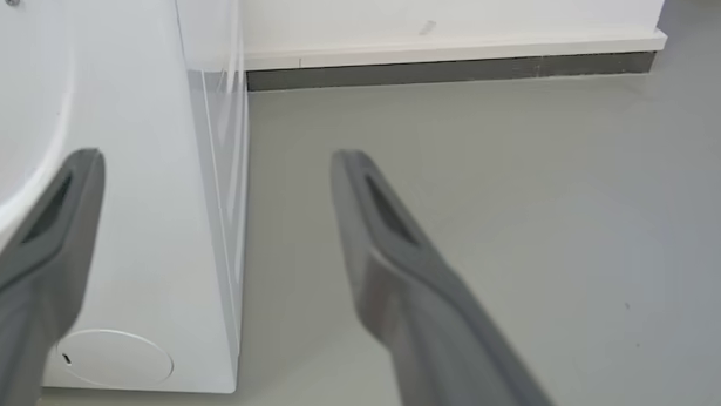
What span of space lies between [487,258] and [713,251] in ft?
0.864

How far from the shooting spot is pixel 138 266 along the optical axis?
17.64 inches

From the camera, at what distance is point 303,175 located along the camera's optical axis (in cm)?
88.1

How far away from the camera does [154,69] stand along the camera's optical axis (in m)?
0.323

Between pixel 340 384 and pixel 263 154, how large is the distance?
1.302 feet

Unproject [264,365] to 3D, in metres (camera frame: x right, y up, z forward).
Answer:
(-0.107, -0.179, 0.657)

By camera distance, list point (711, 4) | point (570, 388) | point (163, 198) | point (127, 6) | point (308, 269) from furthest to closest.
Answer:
1. point (711, 4)
2. point (308, 269)
3. point (570, 388)
4. point (163, 198)
5. point (127, 6)

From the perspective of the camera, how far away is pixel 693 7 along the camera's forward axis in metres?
1.268

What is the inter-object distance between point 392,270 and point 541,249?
0.743 m

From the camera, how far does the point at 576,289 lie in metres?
0.762

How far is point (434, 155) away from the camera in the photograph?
923 millimetres

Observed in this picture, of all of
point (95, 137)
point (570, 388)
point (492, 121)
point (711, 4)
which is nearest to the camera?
point (95, 137)

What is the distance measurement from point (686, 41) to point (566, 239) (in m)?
0.591

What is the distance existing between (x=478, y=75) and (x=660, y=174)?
12.15 inches

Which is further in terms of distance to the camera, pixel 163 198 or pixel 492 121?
pixel 492 121

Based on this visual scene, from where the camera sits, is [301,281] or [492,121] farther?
[492,121]

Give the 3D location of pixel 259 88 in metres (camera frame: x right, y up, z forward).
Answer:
(-0.181, 0.209, 1.042)

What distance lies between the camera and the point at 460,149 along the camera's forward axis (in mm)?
937

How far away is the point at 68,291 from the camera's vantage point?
3.29 inches

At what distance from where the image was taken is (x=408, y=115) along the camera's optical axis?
0.998 m

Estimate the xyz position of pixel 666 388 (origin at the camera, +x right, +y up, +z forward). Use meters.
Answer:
(0.294, -0.180, 0.679)

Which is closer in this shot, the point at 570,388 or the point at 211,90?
the point at 211,90

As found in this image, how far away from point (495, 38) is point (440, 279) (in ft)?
3.250
